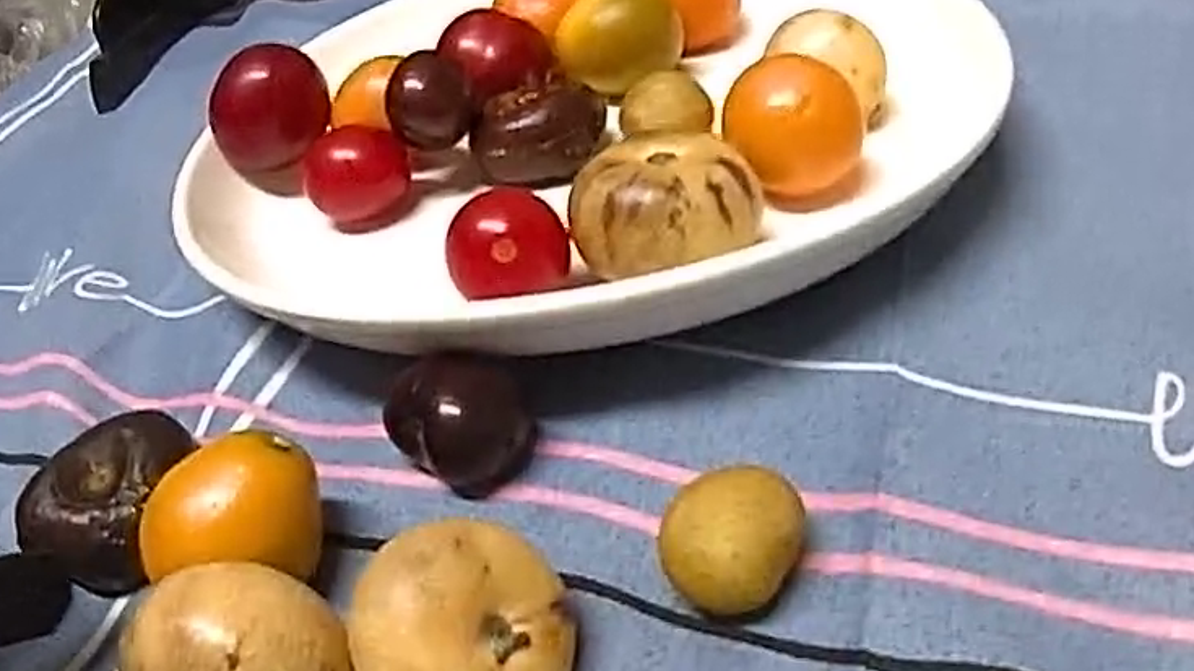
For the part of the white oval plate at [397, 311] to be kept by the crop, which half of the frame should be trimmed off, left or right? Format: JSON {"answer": "right"}
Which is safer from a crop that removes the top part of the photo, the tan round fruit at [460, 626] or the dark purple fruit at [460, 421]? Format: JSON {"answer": "the tan round fruit"}
